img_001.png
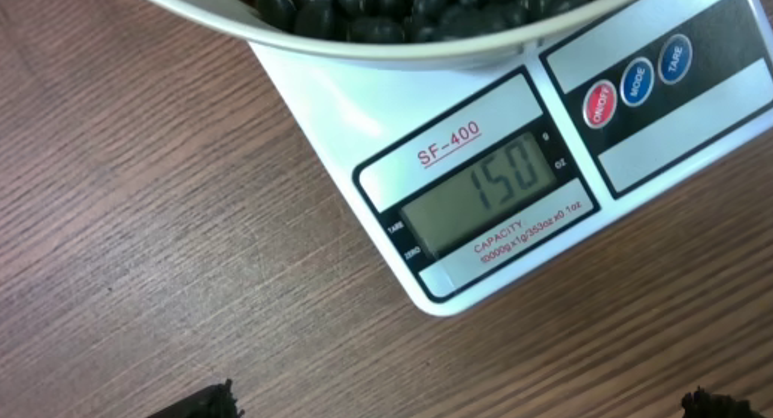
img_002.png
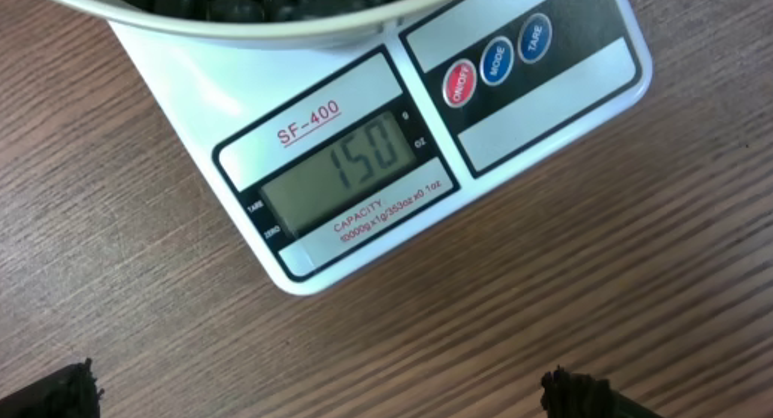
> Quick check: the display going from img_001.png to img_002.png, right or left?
left
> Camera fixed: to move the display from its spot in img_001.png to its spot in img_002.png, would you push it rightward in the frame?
no
